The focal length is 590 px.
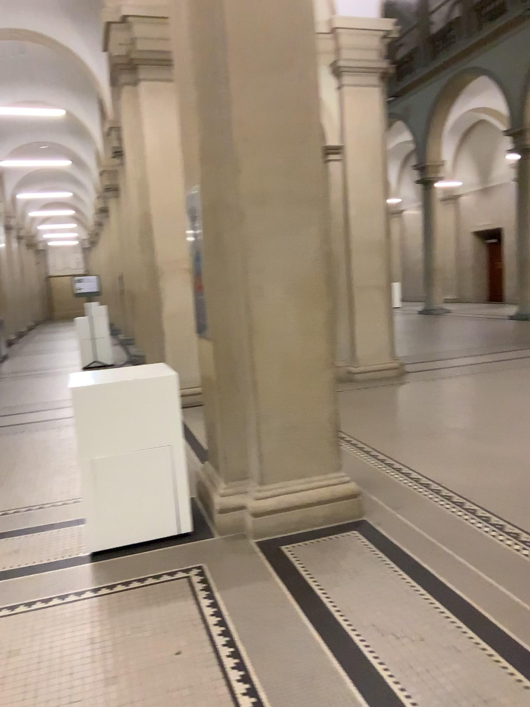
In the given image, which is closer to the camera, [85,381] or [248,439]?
[85,381]

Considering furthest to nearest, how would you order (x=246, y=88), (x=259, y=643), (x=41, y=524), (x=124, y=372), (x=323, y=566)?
(x=41, y=524), (x=124, y=372), (x=246, y=88), (x=323, y=566), (x=259, y=643)

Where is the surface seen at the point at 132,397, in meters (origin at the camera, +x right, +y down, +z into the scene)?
(-0.77, 0.27, 3.38)

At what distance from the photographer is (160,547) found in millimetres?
3418

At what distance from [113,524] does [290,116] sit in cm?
256

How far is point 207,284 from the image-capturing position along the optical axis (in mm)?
3549

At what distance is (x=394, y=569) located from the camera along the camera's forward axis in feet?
9.77

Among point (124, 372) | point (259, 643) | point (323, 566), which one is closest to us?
point (259, 643)

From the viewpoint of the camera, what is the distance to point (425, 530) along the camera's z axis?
3.39 m

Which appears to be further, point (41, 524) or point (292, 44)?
point (41, 524)

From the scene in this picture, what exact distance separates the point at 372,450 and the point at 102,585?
253 centimetres

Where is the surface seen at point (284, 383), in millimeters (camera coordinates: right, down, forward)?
(109, 194, 3514)

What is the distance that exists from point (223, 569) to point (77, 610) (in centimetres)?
75

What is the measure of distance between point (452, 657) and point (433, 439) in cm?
280

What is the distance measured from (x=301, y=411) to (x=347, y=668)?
1561 mm

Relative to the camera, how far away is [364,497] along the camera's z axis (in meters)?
3.92

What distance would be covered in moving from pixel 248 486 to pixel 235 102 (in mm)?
2232

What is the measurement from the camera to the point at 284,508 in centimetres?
354

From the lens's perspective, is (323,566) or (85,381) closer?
(323,566)

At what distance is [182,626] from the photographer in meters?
2.60

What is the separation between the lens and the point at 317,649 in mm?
2383

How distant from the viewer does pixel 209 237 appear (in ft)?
11.3

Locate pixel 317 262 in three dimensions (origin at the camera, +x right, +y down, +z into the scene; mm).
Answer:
(304, -527, 3477)
